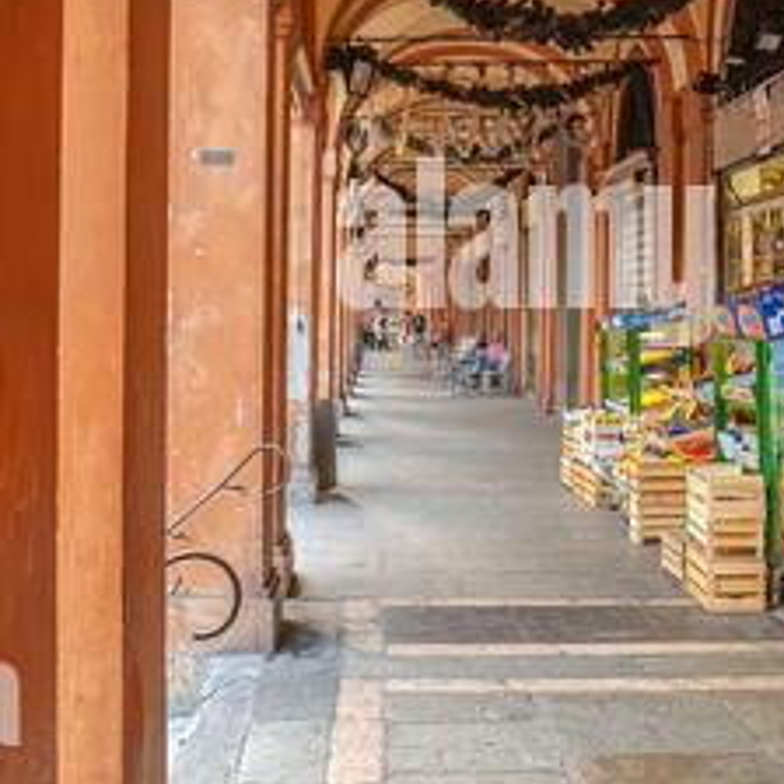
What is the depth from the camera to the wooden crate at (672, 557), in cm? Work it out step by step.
Opposite edges: (677, 529), (677, 583)
Real span across the view ≈ 31.6 cm
Span in pixels = 583 − 529 = 54 px
Focal length ≈ 1260 px
Distance = focal length × real span ÷ span in pixels = 1260 × 31.6 ÷ 54 = 737.3 cm
